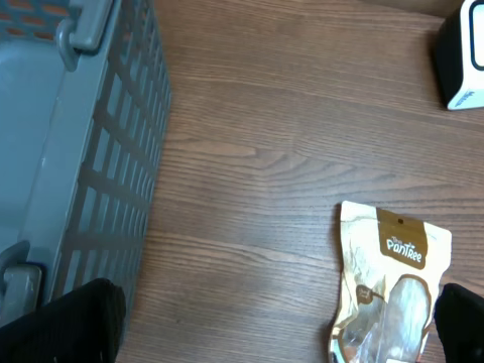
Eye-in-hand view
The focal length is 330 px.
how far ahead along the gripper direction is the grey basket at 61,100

89 millimetres

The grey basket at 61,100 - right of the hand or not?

No

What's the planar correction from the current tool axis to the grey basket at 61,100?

105 millimetres left and 39 millimetres up

